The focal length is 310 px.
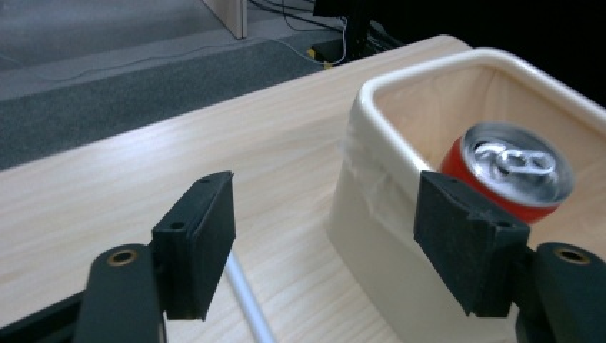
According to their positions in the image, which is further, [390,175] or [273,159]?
[273,159]

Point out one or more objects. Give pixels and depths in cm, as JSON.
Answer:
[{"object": "can", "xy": [512, 175], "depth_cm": 15.1}]

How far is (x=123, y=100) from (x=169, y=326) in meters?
1.275

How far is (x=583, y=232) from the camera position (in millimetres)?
227

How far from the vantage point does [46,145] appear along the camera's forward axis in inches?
42.55

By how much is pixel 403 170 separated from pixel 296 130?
226 millimetres

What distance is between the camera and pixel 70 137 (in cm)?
111.4

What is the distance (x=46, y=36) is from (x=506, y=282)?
78.48 inches

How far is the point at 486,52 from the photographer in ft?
0.765

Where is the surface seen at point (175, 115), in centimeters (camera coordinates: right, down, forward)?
(-51.5, -22.8, 124.4)

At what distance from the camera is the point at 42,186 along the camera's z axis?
28.4 centimetres

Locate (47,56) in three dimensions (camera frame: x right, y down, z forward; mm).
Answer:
(-1140, -516, 1374)

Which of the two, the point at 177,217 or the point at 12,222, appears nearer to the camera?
the point at 177,217

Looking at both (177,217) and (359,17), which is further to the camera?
(359,17)

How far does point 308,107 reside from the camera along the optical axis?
0.394 m

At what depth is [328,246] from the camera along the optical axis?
283 millimetres

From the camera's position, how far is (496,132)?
16.7 cm

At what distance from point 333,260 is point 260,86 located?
4.109 feet
